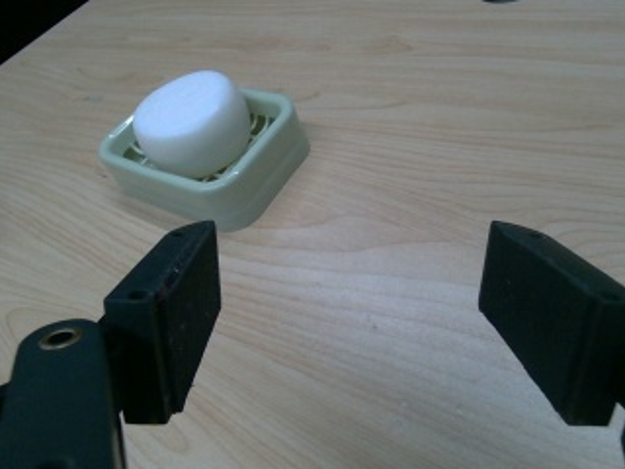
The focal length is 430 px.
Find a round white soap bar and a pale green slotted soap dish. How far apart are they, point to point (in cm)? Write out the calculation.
Round white soap bar: at (190, 118), depth ≈ 23.2 cm
Pale green slotted soap dish: at (225, 198), depth ≈ 22.4 cm
Offset across the image ≈ 4.9 cm
Depth offset = 23.2 - 22.4 = 0.8 cm
Straight-line distance = √(offset across the image² + depth offset²) = √(4.9² + 0.8²) = 5.0 cm
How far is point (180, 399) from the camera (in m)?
0.077
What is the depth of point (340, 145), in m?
0.263
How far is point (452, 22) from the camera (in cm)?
31.7
